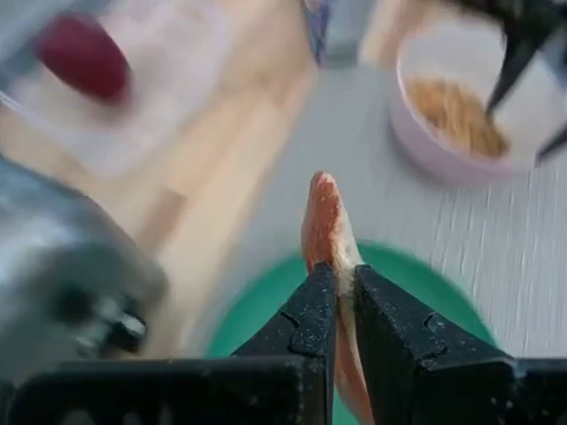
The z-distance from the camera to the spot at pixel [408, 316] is 0.071 m.
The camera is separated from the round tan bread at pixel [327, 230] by 0.114 m.
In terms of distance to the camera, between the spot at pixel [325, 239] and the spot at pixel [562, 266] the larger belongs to the spot at pixel [562, 266].
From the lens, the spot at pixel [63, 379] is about 0.036 m away.
